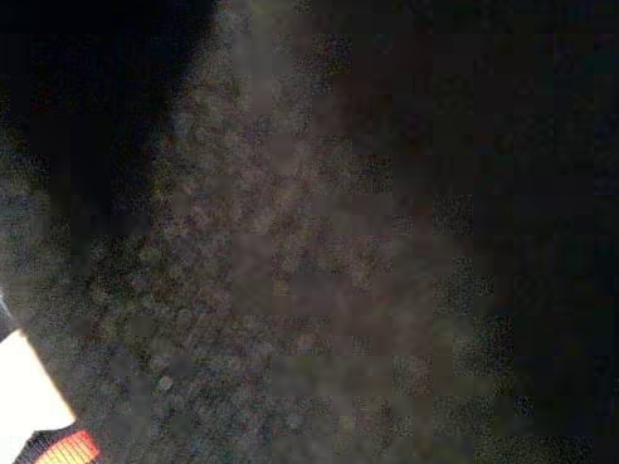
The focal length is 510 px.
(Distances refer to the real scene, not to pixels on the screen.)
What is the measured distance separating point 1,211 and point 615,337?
8.5cm

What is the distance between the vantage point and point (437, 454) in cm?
6.8

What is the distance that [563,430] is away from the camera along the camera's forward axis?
2.44 inches

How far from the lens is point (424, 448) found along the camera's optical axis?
0.236 ft

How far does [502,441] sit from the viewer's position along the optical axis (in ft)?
0.213

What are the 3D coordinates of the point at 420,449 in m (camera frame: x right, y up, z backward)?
(0.016, -0.031, -0.072)

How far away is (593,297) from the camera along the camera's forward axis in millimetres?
66

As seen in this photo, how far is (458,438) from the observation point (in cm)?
7.3

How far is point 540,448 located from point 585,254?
0.088 ft

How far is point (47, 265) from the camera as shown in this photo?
70 millimetres

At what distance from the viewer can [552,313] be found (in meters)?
0.074

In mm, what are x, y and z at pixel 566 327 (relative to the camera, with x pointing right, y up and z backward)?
(32, -12, -66)

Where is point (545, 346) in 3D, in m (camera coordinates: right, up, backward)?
(0.037, -0.018, -0.083)

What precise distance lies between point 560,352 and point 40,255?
72mm

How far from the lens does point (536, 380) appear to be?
84 mm
